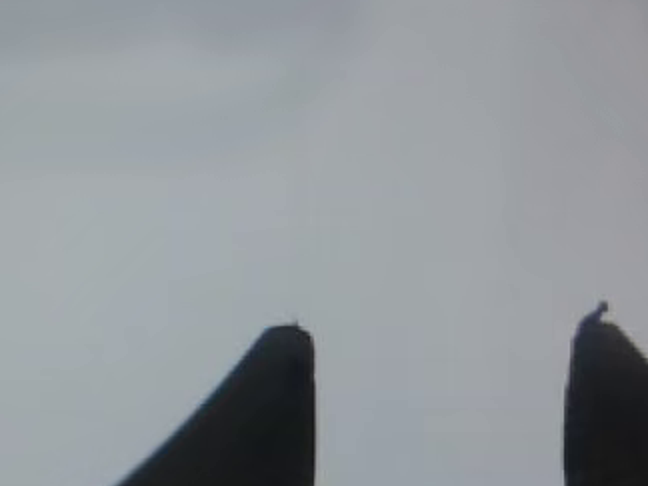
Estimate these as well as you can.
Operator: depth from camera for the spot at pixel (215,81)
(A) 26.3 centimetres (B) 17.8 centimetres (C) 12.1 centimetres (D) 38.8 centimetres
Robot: A
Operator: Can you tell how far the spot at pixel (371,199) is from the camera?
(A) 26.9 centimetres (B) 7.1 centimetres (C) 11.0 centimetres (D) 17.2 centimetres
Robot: A
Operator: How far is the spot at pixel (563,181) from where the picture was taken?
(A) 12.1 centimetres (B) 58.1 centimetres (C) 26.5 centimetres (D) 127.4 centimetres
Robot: C
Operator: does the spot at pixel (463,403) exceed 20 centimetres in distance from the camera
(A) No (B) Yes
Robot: B
